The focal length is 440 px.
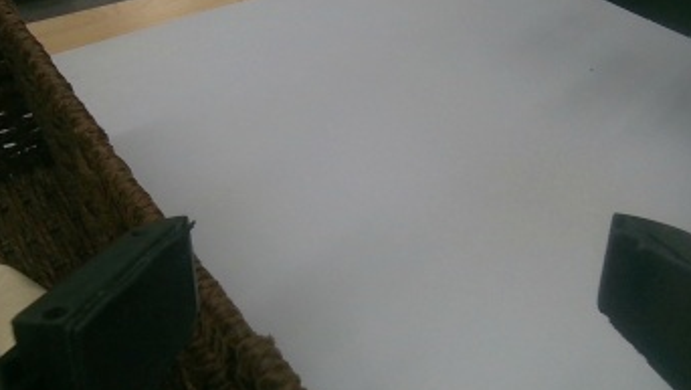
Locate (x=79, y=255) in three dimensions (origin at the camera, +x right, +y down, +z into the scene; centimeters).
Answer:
(-14.1, 3.2, 23.3)

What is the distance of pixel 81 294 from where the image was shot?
2.42 inches

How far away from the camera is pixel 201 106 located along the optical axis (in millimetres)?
336

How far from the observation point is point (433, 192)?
0.300 m

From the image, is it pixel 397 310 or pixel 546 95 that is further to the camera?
pixel 546 95

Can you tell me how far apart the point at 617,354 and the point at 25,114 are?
1.186 ft

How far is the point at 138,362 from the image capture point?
0.069m

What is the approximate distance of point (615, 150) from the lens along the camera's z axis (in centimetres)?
35.3

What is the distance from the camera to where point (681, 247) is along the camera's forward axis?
0.071 m

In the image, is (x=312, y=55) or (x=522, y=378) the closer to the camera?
(x=522, y=378)

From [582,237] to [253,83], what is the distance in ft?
0.890

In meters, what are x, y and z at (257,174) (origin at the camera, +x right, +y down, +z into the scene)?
(-0.059, -0.013, 0.295)

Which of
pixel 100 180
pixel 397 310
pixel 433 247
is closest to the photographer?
pixel 100 180

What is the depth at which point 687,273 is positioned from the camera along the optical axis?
0.220ft

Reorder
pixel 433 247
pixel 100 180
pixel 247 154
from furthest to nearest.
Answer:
pixel 247 154
pixel 433 247
pixel 100 180

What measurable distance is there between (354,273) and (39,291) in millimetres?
149

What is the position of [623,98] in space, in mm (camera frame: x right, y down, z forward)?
(262, -91, 408)

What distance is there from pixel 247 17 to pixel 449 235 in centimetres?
29.8

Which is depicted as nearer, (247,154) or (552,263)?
(552,263)

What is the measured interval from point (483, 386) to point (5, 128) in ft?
0.984

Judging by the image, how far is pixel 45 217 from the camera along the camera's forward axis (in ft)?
0.807

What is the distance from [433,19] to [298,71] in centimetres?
18.3

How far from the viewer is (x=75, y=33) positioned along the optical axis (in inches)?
16.21
